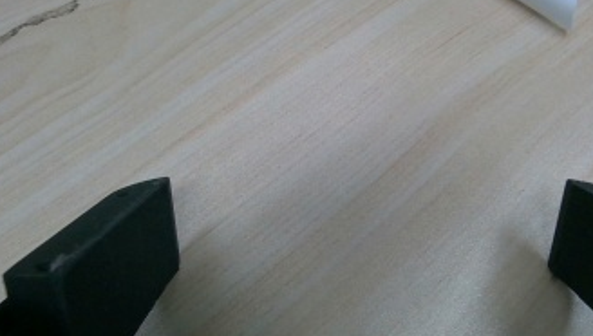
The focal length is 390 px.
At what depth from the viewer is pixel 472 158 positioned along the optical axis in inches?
4.33

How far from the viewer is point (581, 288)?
7.3 centimetres

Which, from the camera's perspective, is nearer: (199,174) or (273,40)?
(199,174)

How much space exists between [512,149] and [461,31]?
47 millimetres

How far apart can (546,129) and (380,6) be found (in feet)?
0.23

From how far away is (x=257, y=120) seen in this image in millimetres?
121

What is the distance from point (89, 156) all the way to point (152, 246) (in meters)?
0.06

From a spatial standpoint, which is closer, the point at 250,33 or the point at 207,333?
the point at 207,333

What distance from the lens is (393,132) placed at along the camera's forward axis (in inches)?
4.56

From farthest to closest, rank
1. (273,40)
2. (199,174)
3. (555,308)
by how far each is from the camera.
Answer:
(273,40) > (199,174) > (555,308)

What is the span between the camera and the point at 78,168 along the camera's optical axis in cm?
11.9

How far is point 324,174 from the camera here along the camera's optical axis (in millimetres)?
112

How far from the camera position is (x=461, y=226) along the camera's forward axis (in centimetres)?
10.1

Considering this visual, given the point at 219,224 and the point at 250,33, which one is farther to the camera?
the point at 250,33

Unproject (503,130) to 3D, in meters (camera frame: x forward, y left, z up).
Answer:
(0.113, -0.062, 0.011)

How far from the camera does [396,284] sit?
9.6 cm

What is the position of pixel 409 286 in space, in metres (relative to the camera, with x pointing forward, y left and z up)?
(0.096, -0.028, -0.030)

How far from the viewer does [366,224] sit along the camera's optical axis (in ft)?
0.34

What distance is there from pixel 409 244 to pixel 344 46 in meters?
0.07

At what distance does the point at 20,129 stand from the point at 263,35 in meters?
0.08

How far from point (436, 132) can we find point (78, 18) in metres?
0.13

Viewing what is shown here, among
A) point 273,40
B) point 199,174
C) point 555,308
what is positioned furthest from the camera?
point 273,40

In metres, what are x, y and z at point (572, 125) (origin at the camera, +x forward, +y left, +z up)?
(0.112, -0.084, 0.013)
